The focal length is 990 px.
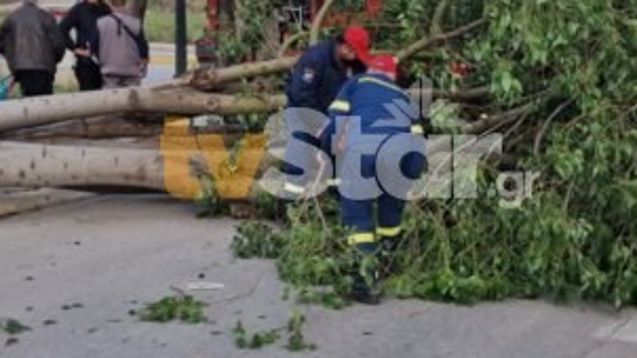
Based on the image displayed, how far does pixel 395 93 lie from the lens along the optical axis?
5.95 meters

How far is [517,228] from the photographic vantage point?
5.96 metres

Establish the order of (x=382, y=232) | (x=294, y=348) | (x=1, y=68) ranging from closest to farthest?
(x=294, y=348) → (x=382, y=232) → (x=1, y=68)

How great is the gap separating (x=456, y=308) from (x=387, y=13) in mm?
2956

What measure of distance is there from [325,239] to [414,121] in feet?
3.11

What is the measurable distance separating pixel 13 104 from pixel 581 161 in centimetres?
464

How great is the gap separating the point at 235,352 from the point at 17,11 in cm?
615

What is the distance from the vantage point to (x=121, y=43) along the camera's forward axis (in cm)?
1007

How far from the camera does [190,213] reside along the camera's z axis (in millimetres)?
8170

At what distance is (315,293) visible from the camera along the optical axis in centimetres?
597

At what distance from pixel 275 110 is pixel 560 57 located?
2.68 m

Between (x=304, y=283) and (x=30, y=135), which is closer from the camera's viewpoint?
(x=304, y=283)

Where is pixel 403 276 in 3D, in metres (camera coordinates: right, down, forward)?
(0.53, 0.60, 6.13)

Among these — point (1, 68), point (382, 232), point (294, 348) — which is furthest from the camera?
point (1, 68)

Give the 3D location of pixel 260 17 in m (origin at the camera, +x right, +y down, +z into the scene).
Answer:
(-0.50, -1.40, 8.62)

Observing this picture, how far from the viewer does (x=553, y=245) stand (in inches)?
228

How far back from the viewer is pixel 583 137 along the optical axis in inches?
234

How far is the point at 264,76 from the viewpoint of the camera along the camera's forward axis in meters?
8.26

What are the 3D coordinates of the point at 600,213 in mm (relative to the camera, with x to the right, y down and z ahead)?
(1664, 206, 5836)

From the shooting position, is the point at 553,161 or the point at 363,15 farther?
the point at 363,15

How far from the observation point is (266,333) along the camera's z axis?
5294mm

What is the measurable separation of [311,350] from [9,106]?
13.5 feet

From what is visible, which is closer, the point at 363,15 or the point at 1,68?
the point at 363,15
